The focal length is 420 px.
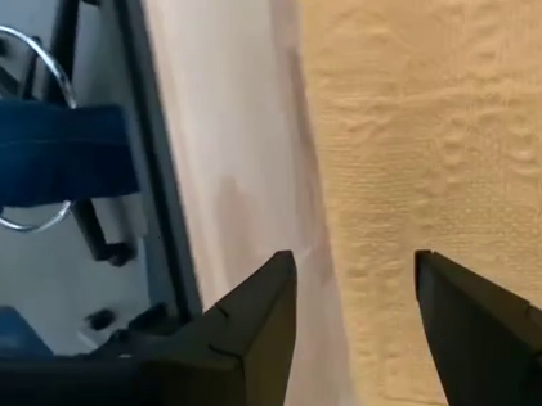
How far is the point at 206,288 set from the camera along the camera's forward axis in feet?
0.55

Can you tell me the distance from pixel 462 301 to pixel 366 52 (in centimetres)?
7.5

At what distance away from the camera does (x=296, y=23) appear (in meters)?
0.12

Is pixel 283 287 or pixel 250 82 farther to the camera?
pixel 250 82

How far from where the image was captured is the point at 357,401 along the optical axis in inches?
5.78

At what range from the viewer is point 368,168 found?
4.92 inches

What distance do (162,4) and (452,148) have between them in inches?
4.18

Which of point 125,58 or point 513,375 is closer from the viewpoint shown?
point 513,375

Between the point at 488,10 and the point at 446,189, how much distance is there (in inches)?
1.91

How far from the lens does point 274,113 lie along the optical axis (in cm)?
13.5

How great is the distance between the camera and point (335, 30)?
11.9 cm

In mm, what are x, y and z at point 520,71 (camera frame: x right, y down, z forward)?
(64, -34, 99)

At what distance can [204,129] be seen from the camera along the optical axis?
0.15 metres

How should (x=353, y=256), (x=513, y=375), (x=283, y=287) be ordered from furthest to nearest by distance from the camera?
(x=353, y=256) > (x=283, y=287) > (x=513, y=375)

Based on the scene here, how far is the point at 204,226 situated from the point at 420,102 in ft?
0.29

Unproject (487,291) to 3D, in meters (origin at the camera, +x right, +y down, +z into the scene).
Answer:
(0.041, 0.017, 0.075)

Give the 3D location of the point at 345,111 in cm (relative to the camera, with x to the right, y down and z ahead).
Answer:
(2.3, -2.8, 12.3)

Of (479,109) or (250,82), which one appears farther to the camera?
(250,82)

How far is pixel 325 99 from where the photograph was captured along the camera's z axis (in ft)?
0.41

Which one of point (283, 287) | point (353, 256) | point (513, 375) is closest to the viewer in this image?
point (513, 375)

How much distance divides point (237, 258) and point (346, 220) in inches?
1.82

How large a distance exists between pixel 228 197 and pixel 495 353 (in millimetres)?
104

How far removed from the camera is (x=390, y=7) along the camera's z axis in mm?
110
